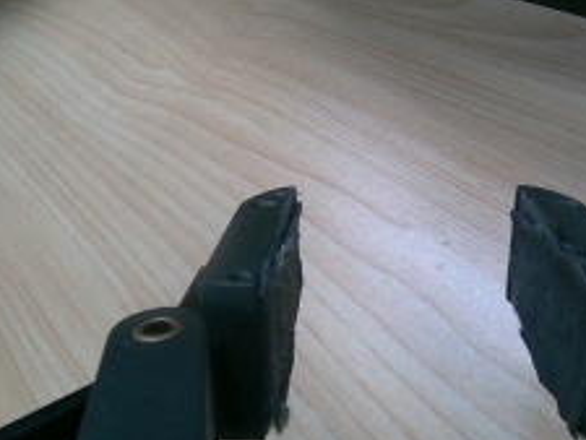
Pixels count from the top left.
- Estimate the distance between the camera and pixel 89,243. In millimetres, please. A rough figure will do. Digits only.
= 229
- Estimate the distance between the camera and pixel 246,123. In millimetres, please. A rough figure will do. Digits only.
= 229
- Estimate the distance between the camera and pixel 144,76. In millimetres, please. A rough figure will do. Digits only.
= 275
- Estimate the distance between the camera and pixel 514,95. In millimetres, please. A rough figure will do. Digits only.
= 183
